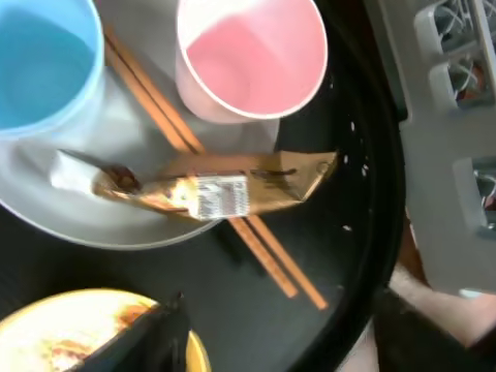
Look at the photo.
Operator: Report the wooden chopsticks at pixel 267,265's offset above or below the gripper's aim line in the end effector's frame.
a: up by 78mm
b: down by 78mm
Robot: b: down by 78mm
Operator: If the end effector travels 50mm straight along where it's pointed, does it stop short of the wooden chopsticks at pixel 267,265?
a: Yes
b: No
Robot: a: Yes
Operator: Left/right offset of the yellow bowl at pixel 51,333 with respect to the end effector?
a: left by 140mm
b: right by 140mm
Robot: a: left by 140mm
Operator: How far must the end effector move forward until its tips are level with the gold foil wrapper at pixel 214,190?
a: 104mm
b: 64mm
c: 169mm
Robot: a: 104mm
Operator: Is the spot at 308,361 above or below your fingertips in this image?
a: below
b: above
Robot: a: below
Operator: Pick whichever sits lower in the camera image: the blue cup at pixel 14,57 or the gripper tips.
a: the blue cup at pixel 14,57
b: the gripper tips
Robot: b: the gripper tips
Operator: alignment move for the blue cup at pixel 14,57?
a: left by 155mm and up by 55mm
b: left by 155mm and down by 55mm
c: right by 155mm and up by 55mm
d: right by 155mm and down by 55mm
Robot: a: left by 155mm and up by 55mm
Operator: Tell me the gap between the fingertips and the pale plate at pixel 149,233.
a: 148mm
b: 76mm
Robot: a: 148mm
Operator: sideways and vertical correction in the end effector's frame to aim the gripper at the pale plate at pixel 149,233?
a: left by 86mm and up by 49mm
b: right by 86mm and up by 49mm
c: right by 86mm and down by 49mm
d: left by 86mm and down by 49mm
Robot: d: left by 86mm and down by 49mm
